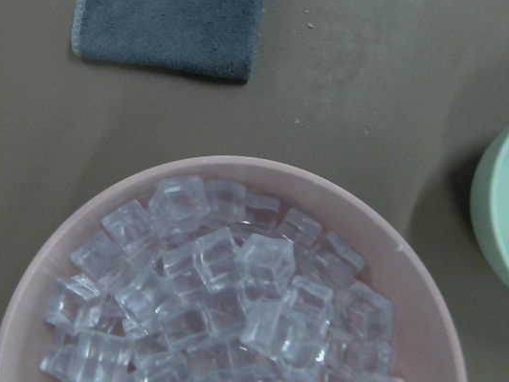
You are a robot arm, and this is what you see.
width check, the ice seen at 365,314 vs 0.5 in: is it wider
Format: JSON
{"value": true}
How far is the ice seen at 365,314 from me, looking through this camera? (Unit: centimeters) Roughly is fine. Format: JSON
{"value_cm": 23}
